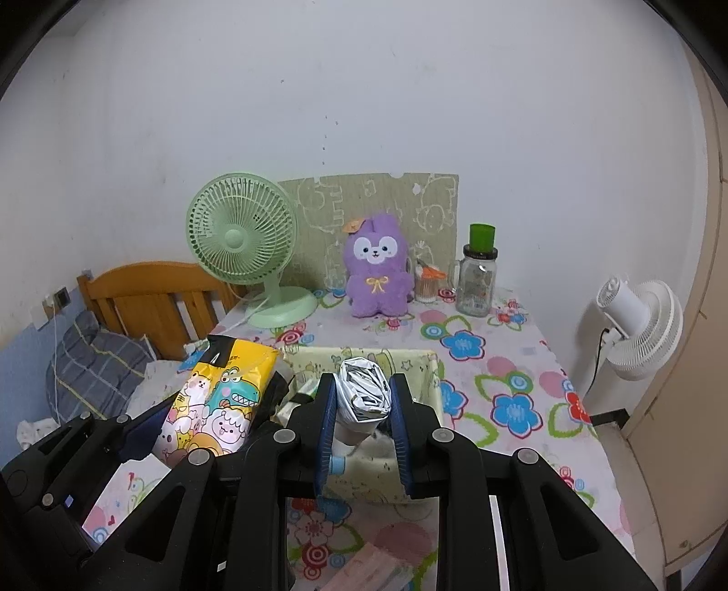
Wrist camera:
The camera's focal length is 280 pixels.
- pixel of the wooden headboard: (150, 296)
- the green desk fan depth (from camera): 436 millimeters.
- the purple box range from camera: Purple box not visible.
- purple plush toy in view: Yes.
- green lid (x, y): (482, 238)
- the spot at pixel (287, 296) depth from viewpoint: 646 millimeters.
